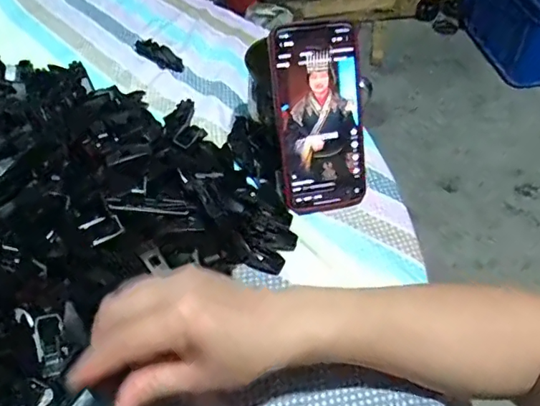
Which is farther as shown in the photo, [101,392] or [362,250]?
[362,250]

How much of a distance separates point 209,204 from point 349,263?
12.8 centimetres

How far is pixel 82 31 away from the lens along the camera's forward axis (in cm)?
66.8

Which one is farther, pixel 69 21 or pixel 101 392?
pixel 69 21

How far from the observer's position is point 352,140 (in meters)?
0.445

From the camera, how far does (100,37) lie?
65.8cm

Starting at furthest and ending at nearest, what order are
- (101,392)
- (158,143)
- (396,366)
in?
(158,143) > (396,366) > (101,392)

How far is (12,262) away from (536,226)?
1.452 metres

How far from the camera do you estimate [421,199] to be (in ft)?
5.072

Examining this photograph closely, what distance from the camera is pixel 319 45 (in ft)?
1.385

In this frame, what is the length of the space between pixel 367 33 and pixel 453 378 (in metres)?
2.137

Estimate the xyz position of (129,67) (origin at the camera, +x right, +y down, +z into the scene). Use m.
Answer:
(-0.170, -0.165, 0.608)

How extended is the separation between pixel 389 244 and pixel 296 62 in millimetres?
174

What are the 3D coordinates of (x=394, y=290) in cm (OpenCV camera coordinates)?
(8.7, 6.1, 34.6)

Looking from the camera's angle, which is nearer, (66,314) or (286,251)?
(66,314)

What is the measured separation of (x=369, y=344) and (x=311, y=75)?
0.745ft

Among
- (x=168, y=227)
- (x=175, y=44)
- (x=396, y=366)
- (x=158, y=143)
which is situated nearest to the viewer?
(x=396, y=366)

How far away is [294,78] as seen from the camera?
42.4cm

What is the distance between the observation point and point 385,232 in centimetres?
44.3

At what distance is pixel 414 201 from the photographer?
60.92 inches

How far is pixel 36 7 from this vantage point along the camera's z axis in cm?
70.5

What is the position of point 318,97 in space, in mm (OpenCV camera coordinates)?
(42, -91, 430)

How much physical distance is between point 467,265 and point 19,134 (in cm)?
142.2
